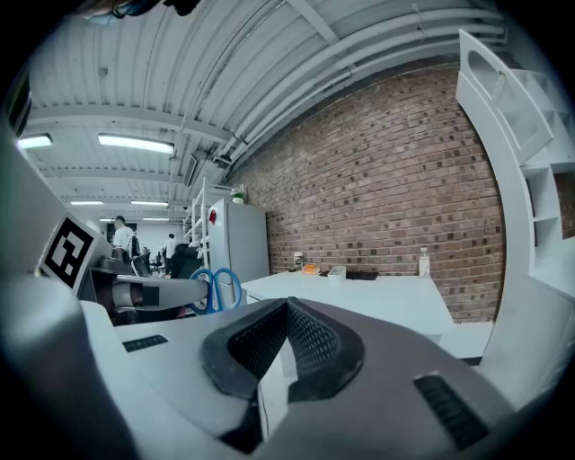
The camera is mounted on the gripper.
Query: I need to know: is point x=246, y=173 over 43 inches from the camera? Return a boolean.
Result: True
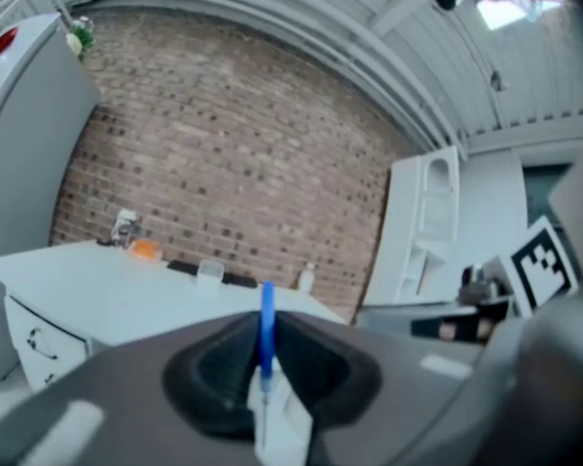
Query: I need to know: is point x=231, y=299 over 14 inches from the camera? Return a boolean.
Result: True
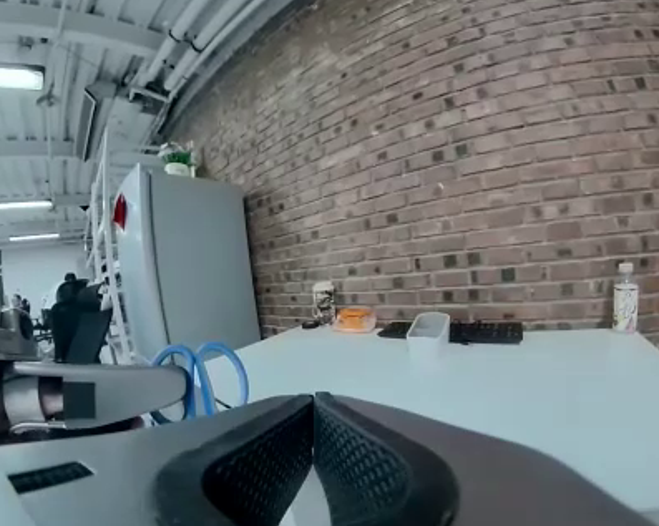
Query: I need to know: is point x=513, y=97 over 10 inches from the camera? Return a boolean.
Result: True
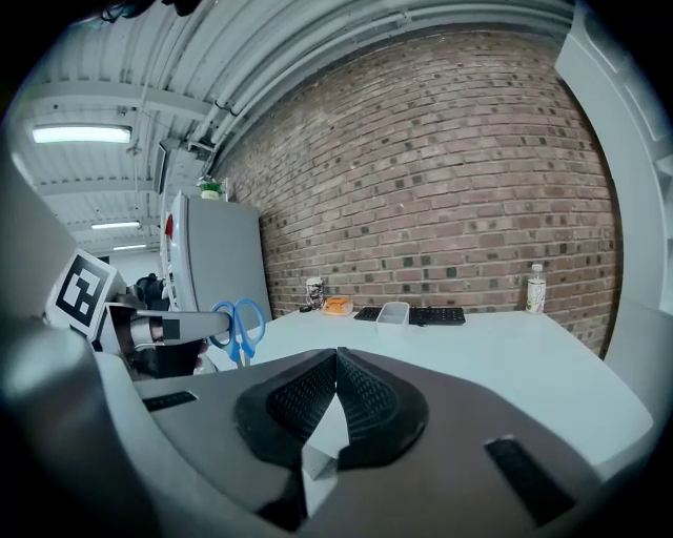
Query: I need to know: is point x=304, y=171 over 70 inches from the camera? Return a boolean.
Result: False
